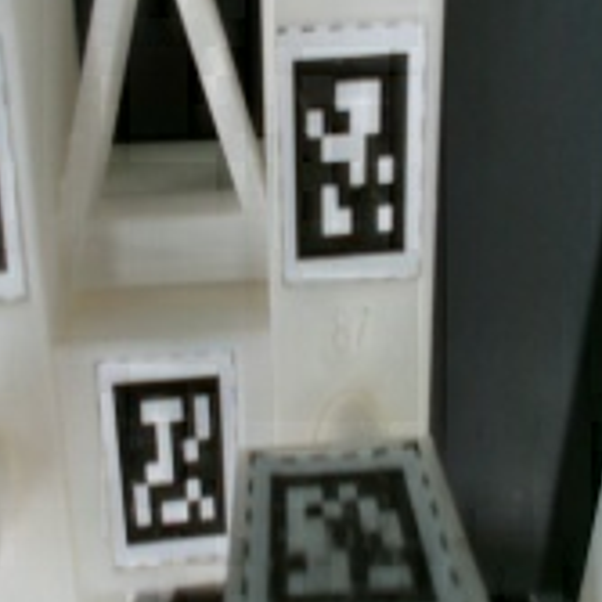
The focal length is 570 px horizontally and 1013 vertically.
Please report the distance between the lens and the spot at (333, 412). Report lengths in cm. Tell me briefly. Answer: Depth: 11.0 cm.
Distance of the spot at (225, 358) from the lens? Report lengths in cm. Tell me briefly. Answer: The spot at (225, 358) sits about 10.8 cm away.
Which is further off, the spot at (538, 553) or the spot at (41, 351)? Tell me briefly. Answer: That would be the spot at (538, 553).
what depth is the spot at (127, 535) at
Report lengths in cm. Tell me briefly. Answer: Depth: 11.5 cm.
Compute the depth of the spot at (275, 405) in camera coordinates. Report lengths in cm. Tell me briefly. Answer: Close to 10.9 cm.
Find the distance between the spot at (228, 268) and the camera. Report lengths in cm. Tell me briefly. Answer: It's about 11.3 cm away.
